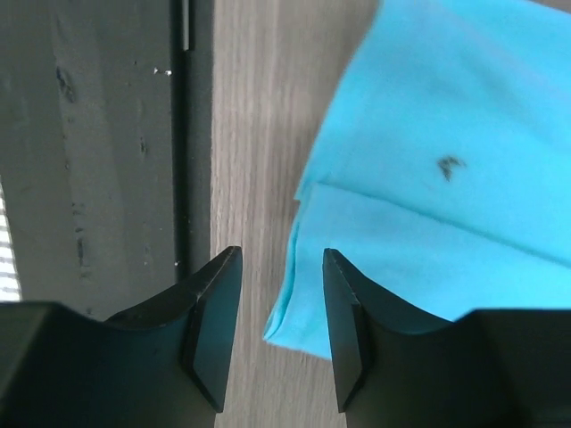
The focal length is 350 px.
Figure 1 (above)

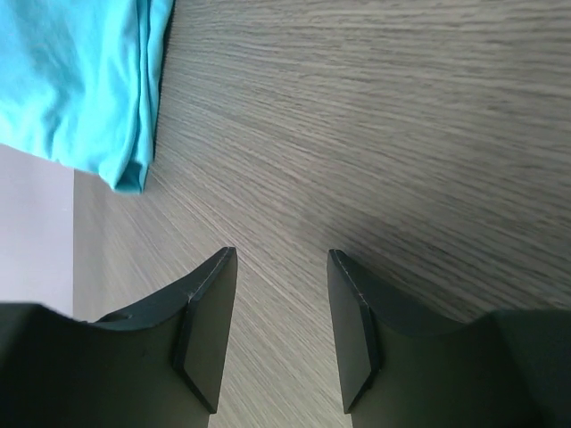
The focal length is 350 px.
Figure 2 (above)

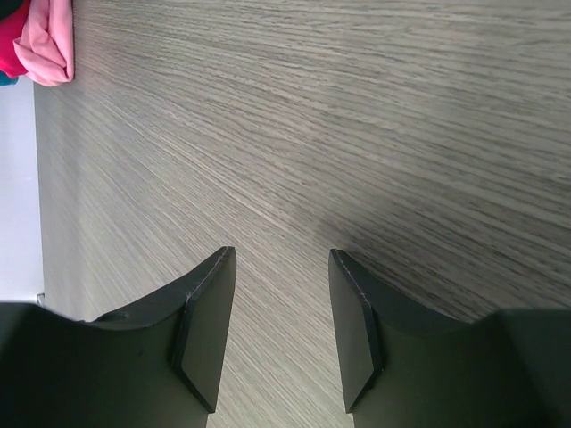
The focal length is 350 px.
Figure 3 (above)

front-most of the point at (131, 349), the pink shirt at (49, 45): The point at (131, 349).
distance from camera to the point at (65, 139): 44.4 cm.
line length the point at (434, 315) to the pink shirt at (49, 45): 45.8 cm.
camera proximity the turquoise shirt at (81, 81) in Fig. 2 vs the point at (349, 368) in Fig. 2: The point at (349, 368) in Fig. 2.
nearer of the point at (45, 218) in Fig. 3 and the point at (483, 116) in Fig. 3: The point at (483, 116) in Fig. 3.
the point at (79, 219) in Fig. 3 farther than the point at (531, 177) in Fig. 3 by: 34.0 cm.
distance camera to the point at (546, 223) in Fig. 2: 9.4 cm.
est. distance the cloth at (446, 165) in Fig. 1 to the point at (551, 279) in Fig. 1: 8.8 cm.
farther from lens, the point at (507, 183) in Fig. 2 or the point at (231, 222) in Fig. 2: The point at (231, 222) in Fig. 2.
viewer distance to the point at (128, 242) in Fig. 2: 38.6 cm.
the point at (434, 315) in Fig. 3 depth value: 7.8 cm.
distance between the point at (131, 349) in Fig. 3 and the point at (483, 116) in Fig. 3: 11.2 cm.
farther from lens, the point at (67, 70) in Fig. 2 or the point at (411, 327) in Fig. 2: The point at (67, 70) in Fig. 2.
